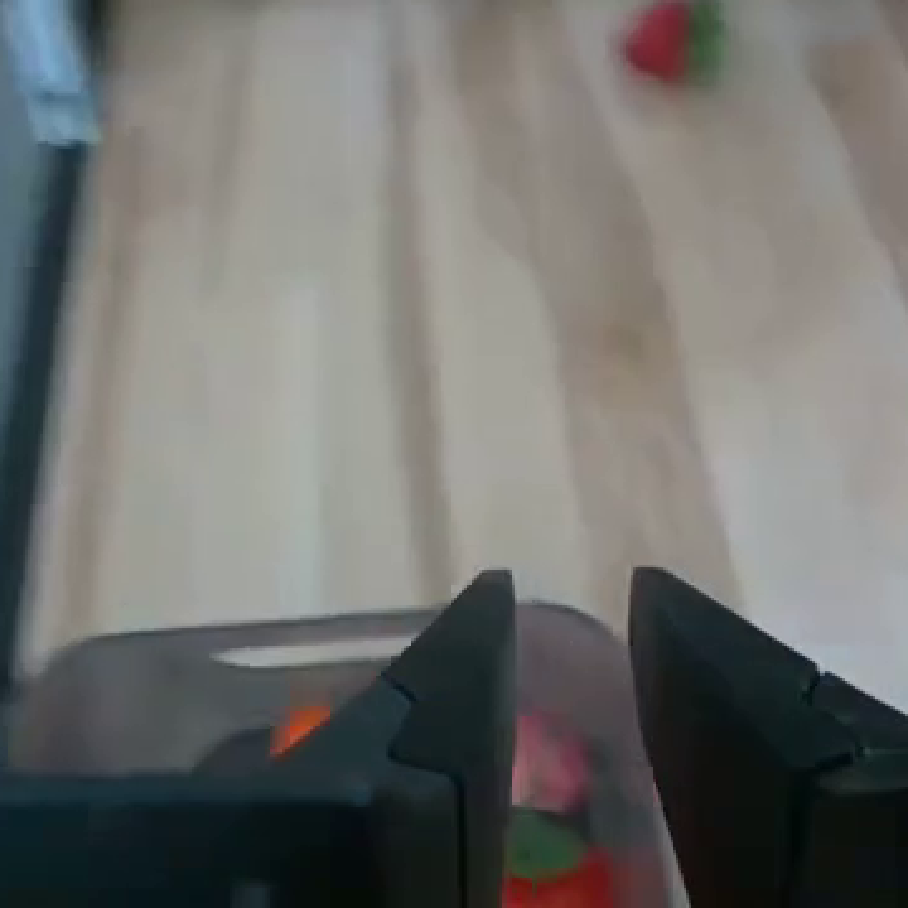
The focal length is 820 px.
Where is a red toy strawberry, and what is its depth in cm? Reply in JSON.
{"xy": [674, 39], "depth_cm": 36.5}
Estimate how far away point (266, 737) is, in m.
0.236
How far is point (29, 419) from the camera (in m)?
0.299
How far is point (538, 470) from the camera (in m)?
0.281
